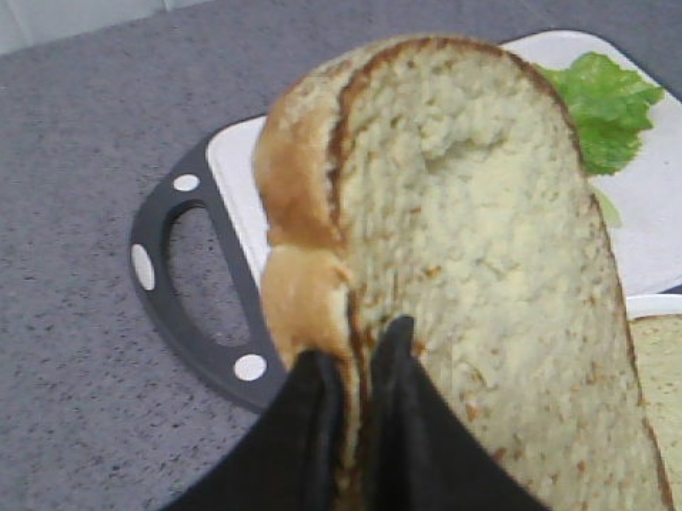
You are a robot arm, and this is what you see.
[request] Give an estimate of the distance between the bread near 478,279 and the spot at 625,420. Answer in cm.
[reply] 6.2 cm
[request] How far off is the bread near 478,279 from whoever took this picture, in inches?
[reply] 5.7 in
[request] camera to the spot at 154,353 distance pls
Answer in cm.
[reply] 37.4 cm
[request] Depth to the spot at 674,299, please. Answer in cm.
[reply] 33.9 cm
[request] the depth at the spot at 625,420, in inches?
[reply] 6.8 in
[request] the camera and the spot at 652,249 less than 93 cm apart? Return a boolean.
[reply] True
